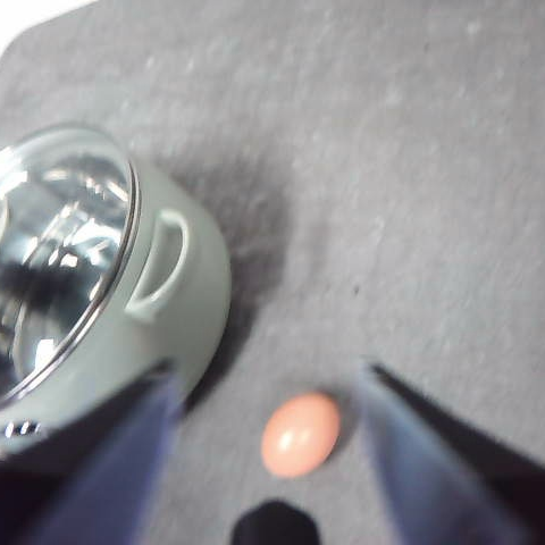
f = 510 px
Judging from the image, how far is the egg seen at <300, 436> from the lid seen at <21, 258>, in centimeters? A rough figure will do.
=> Approx. 29 centimeters
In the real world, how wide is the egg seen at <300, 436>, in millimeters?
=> Approx. 44 millimeters
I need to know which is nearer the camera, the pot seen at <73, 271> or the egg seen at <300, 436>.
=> The egg
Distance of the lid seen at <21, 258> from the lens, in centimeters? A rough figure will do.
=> Approx. 44 centimeters
